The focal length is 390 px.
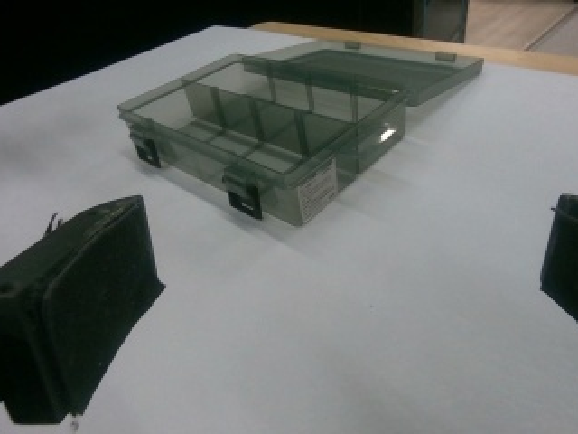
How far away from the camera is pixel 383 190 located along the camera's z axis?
0.256 meters

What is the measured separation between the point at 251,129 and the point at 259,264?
143 mm

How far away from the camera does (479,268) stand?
19.4 cm

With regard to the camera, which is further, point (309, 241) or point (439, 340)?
point (309, 241)

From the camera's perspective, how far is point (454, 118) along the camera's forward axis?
31.0cm

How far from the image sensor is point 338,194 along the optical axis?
0.261m

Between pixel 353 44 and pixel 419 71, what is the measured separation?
113mm

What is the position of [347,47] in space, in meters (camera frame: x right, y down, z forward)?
(0.070, -0.200, 0.459)

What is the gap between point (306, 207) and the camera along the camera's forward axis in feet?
0.771

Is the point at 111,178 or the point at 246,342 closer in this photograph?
the point at 246,342

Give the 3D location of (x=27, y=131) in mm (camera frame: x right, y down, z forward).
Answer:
(-278, -92, 440)

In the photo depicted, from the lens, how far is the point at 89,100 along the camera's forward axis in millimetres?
489

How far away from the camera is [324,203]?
0.819ft

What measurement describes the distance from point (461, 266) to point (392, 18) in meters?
1.401

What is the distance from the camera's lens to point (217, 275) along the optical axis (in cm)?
22.4

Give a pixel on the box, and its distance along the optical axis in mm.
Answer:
(271, 136), 313 mm

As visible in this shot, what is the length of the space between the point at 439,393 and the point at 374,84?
0.224 m

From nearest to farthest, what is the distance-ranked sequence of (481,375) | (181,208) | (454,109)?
(481,375) → (181,208) → (454,109)
